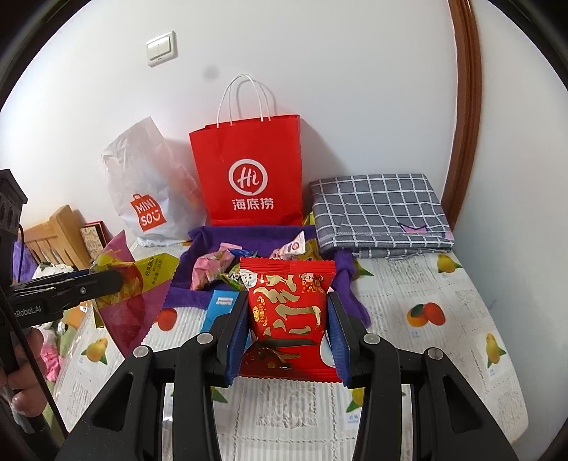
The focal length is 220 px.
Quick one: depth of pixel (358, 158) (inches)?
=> around 20.5in
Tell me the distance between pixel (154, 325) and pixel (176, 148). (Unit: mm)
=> around 444mm
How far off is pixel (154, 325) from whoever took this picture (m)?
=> around 0.327m
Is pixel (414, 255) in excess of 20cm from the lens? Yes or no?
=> yes
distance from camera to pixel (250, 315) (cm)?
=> around 10.3cm
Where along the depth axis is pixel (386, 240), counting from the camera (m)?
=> around 0.416m
